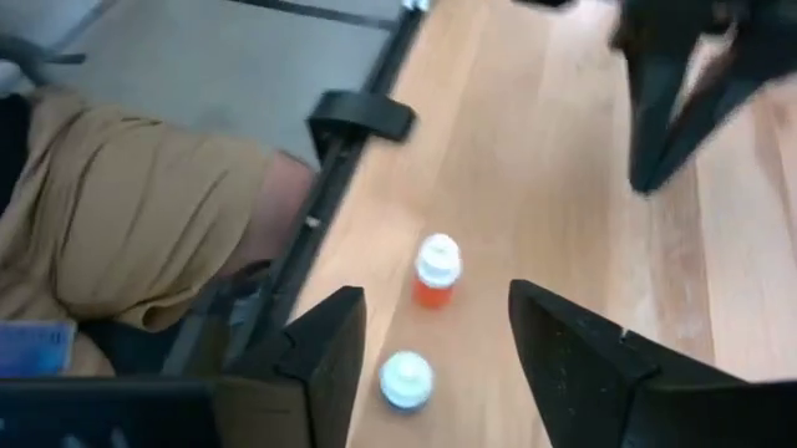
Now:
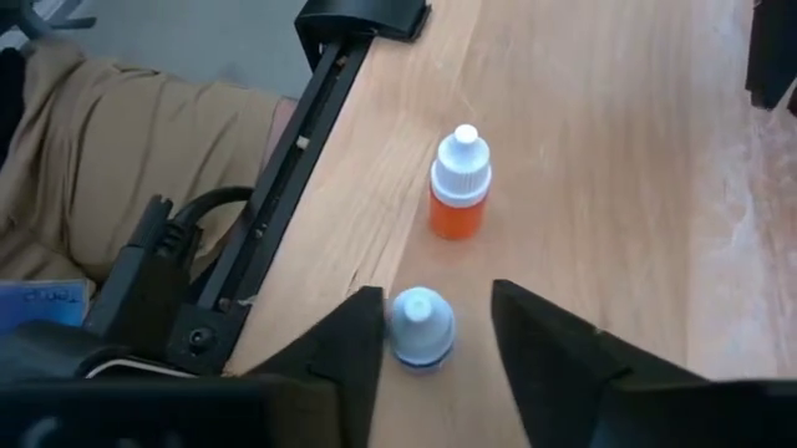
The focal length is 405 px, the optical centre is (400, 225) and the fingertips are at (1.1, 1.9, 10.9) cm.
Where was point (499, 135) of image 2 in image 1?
[467, 227]
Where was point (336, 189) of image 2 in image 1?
[339, 265]
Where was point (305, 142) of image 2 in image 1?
[314, 222]
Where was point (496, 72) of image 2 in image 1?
[466, 175]
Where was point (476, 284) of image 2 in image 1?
[450, 349]
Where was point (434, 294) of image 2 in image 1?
[417, 356]
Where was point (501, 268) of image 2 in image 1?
[468, 336]
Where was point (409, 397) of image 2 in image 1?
[394, 433]
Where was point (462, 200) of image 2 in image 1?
[438, 283]
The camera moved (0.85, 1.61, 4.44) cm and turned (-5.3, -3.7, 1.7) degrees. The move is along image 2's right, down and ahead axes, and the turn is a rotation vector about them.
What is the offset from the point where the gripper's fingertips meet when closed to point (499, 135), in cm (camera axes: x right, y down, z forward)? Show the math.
Same point in image 1: (467, 227)
Lens distortion: small
Corrected for the turn = (467, 227) rotated by (5.3, 3.7, -1.7) degrees = (494, 187)
Disparity in y = 187 - 135 = 52 px
Pixels from centre = 187 - 225 = -38 px
Depth = (focal length * move down - pixels from centre * move ahead) / disparity = (405 * 1.61 - (-38) * 4.44) / 52 = (652.05 - (-168.72)) / 52 = 820.77 / 52 = 15.8 cm
Right of the camera = (x - centre x) * depth / focal length = (499 - 400) * 15.8 / 405 = 3.9 cm
Down from the camera = (y - centre y) * depth / focal length = (135 - 225) * 15.8 / 405 = -3.5 cm
From the fingertips = (right, down, depth) - fingertips = (3.9, -3.5, 15.8) - (1.1, 1.9, 10.9) = (2.8, -5.4, 4.9) cm
Would the fingertips close on that exact spot? no
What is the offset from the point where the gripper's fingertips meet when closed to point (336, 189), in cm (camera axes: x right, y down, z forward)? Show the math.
Same point in image 1: (339, 265)
Lens distortion: small
Corrected for the turn = (339, 265) rotated by (5.3, 3.7, -1.7) degrees = (366, 229)
Disparity in y = 229 - 189 = 40 px
Pixels from centre = 229 - 225 = 4 px
Depth = (focal length * move down - pixels from centre * move ahead) / disparity = (405 * 1.61 - 4 * 4.44) / 40 = (652.05 - 17.76) / 40 = 634.29 / 40 = 15.9 cm
Right of the camera = (x - centre x) * depth / focal length = (336 - 400) * 15.9 / 405 = -2.5 cm
Down from the camera = (y - centre y) * depth / focal length = (189 - 225) * 15.9 / 405 = -1.4 cm
From the fingertips = (right, down, depth) - fingertips = (-2.5, -1.4, 15.9) - (1.1, 1.9, 10.9) = (-3.6, -3.3, 5.0) cm
Would the fingertips close on that exact spot? no
